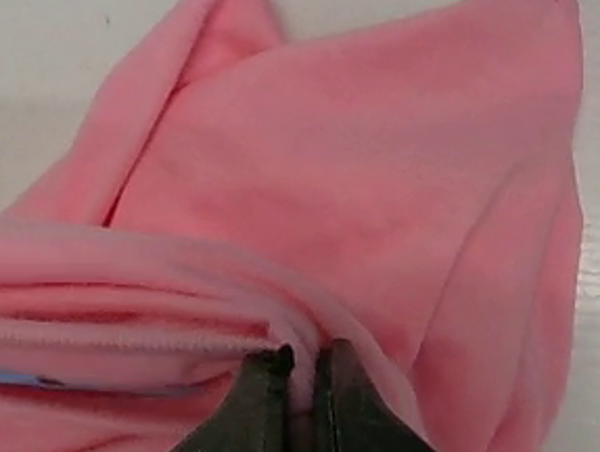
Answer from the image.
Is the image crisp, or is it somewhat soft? It is somewhat soft, with little fine detail visible.
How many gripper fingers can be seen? Two gripper fingers can be seen.
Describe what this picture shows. A dark two-fingered gripper is at a fold of a pink fabric item that lies on a whitish surface, with a thin strip of blue showing at the left.
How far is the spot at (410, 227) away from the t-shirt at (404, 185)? Somewhere around 0.4 inches.
